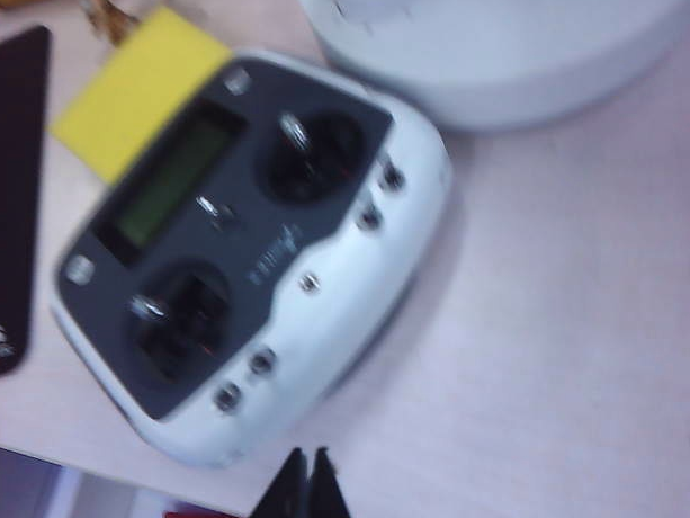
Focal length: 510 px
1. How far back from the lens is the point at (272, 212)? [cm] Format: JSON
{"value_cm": 20.6}
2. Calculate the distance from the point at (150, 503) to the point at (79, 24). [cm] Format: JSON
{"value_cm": 33.9}
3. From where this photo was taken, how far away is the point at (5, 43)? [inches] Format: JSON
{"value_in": 15.8}
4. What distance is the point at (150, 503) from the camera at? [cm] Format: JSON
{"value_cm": 25.2}
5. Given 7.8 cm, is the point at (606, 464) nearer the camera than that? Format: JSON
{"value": false}
